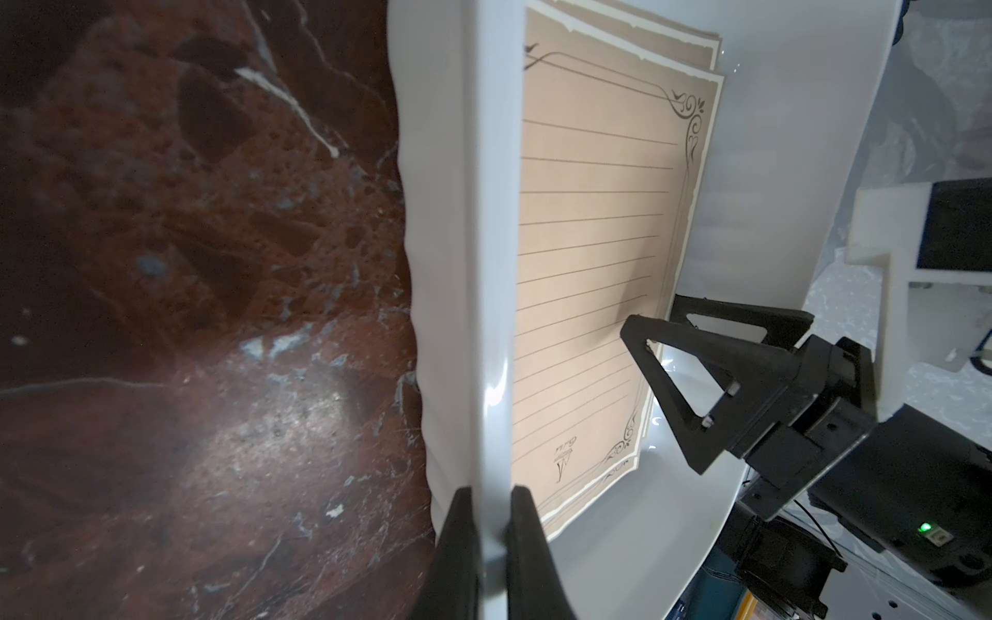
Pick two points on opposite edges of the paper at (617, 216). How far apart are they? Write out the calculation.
Real size ~ 26.7 cm
Edge pixels: (608, 486), (624, 39)
Apparent size = sqrt((624 - 608)**2 + (486 - 39)**2) = 447 px
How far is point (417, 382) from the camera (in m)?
0.14
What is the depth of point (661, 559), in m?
0.26
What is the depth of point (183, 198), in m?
0.08
